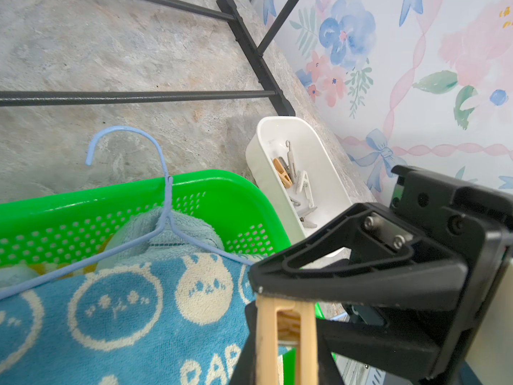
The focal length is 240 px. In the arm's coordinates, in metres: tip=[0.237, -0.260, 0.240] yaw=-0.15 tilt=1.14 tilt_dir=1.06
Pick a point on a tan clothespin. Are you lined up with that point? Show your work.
Tan clothespin: pixel (264, 357)
Going straight down, the gripper lands at: (195, 351)
Error right in the picture ≈ -0.023 m, after correcting for the viewing angle (in raw pixels, the point is right of the landing spot)
Error up in the picture ≈ -0.007 m
Picture right, in the arm's axes = (cos(yaw), sin(yaw)) = (cos(-0.15), sin(-0.15)) = (0.989, -0.149)
Picture up, in the arm's axes = (-sin(yaw), cos(yaw)) = (0.149, 0.989)
Move = error right * picture right + error up * picture up = -0.023 * (0.989, -0.149) + (-0.007) * (0.149, 0.989) = (-0.024, -0.003) m
New position = tip + move = (0.237, -0.260) + (-0.024, -0.003) = (0.213, -0.263) m
Length of the move = sqrt((-0.024)^2 + (-0.003)^2) = 0.024 m
Lined up (within 0.02 m)? 0.024 >= 0.02, so no
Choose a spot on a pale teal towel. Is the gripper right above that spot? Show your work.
Pale teal towel: pixel (176, 228)
Going straight down, the gripper lands at: (195, 351)
Error right in the picture ≈ -0.032 m
Error up in the picture ≈ 0.084 m
Picture right, in the arm's axes = (cos(yaw), sin(yaw)) = (cos(-0.15), sin(-0.15)) = (0.989, -0.149)
Picture up, in the arm's axes = (-sin(yaw), cos(yaw)) = (0.149, 0.989)
Move = error right * picture right + error up * picture up = -0.032 * (0.989, -0.149) + 0.084 * (0.149, 0.989) = (-0.019, 0.088) m
New position = tip + move = (0.237, -0.260) + (-0.019, 0.088) = (0.218, -0.172) m
Length of the move = sqrt((-0.019)^2 + 0.088^2) = 0.090 m
Lined up (within 0.02 m)? 0.090 >= 0.02, so no
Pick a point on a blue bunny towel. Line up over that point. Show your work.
Blue bunny towel: pixel (102, 321)
Going straight down, the gripper lands at: (195, 351)
Error right in the picture ≈ -0.060 m
Error up in the picture ≈ 0.013 m
Picture right, in the arm's axes = (cos(yaw), sin(yaw)) = (cos(-0.15), sin(-0.15)) = (0.989, -0.149)
Picture up, in the arm's axes = (-sin(yaw), cos(yaw)) = (0.149, 0.989)
Move = error right * picture right + error up * picture up = -0.060 * (0.989, -0.149) + 0.013 * (0.149, 0.989) = (-0.057, 0.022) m
New position = tip + move = (0.237, -0.260) + (-0.057, 0.022) = (0.180, -0.238) m
Length of the move = sqrt((-0.057)^2 + 0.022^2) = 0.061 m
Lined up to begin with (within 0.02 m)? 0.061 >= 0.02, so no
